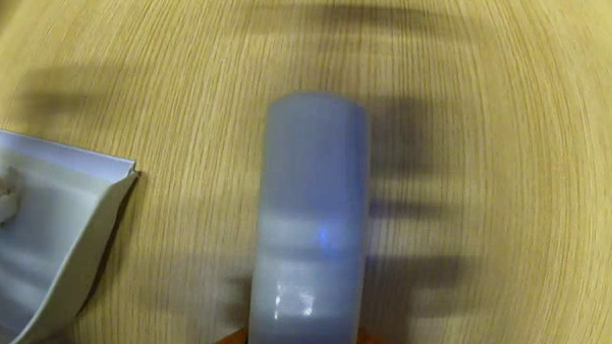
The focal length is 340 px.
Q1. Pixel [295, 326] and pixel [191, 35]: which one is nearer to the camera?
A1. pixel [295, 326]

Q2. Is pixel [124, 229] in excess of 320 mm from the lens?
A2. no

Q3. What's the depth of pixel [205, 237] in this frame, in millimetres?
A3. 153

